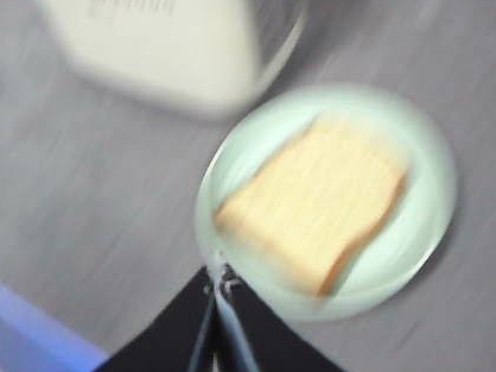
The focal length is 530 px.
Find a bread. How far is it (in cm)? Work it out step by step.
Position in the image: (324, 193)
Endpoints: (270, 157), (368, 240)
Span in the image = √((368 − 270)² + (240 − 157)²) = 128 px
Actual span ≈ 10.8 cm
Depth = focal length × actual span / span in the image = 530 × 10.8 / 128 = 44.7 cm
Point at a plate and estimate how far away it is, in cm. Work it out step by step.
Position in the image: (395, 254)
Endpoints: (234, 129), (422, 265)
Span in the image = √((422 − 234)² + (265 − 129)²) = 232 px
Actual span ≈ 19.5 cm
Depth = focal length × actual span / span in the image = 530 × 19.5 / 232 = 44.5 cm
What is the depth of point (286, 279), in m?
0.428
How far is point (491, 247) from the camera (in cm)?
40.7
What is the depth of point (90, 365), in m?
0.421
